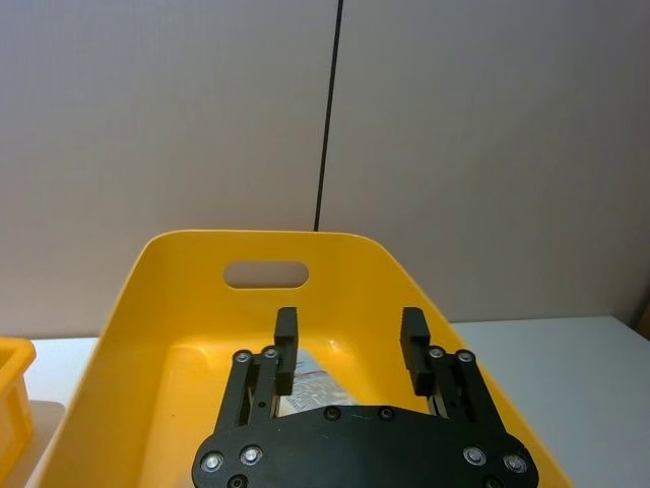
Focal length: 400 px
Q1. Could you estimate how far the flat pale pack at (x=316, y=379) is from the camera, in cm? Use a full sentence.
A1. From where the picture was taken, the flat pale pack at (x=316, y=379) is about 32.6 centimeters away.

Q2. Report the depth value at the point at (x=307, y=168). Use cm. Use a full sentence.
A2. The camera is separated from the point at (x=307, y=168) by 35.9 centimeters.

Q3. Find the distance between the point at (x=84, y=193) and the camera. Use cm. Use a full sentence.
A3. Along the camera's viewing axis, the point at (x=84, y=193) is 32.6 centimeters out.

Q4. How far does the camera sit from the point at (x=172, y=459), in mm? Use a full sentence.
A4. The point at (x=172, y=459) lies at roughly 278 millimeters from the camera.

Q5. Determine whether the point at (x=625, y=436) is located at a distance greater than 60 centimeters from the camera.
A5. No

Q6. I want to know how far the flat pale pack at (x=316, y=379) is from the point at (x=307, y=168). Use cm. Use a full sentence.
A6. The segment joining the flat pale pack at (x=316, y=379) and the point at (x=307, y=168) has a length of 18.2 centimeters.

